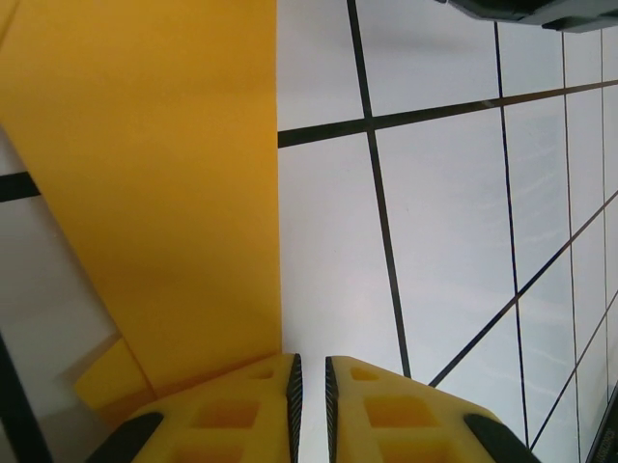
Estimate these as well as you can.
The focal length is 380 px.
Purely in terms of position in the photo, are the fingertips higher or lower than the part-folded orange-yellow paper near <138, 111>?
lower

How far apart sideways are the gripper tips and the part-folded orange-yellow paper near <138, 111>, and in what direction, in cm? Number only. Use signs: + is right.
-3.3

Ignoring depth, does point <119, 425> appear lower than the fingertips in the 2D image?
yes

